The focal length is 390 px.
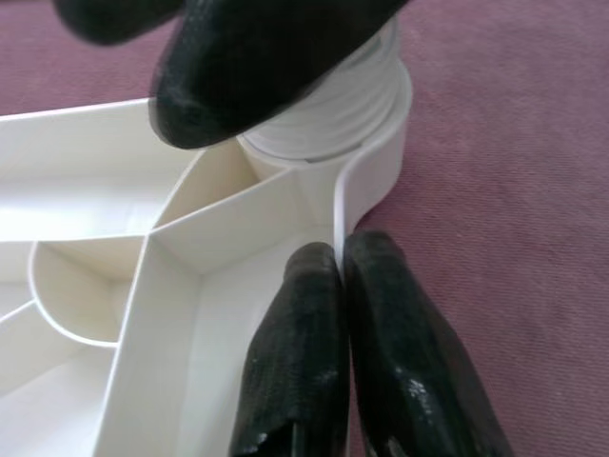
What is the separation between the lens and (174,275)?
0.474 feet

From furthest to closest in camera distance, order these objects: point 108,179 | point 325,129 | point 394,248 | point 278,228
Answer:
point 108,179 > point 278,228 > point 325,129 > point 394,248

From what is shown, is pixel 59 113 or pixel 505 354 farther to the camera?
pixel 59 113

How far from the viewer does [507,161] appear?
16.1 cm

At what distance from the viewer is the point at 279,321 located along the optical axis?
0.065 metres

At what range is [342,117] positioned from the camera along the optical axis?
110mm

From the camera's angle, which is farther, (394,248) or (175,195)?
(175,195)

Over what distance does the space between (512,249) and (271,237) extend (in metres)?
0.090

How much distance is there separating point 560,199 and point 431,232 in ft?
0.165

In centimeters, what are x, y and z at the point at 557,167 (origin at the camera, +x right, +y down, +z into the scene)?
(10.1, -2.4, 15.5)

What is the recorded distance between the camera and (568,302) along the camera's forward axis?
0.423ft

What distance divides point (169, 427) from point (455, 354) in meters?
0.111

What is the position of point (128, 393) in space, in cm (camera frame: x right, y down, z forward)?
(-5.3, 4.9, 11.5)

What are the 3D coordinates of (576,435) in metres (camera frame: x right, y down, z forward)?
(0.078, 0.061, 0.113)

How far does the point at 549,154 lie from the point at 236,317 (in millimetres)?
143

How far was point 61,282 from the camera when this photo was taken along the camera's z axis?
15.2 centimetres

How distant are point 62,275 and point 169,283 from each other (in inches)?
1.99

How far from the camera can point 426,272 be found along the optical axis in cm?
14.5

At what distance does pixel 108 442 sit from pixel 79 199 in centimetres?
13.7

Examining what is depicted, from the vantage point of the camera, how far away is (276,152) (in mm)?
127

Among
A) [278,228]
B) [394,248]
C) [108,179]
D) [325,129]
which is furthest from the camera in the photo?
[108,179]

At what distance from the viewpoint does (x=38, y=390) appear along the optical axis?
0.514 feet

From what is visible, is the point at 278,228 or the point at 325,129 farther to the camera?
the point at 278,228
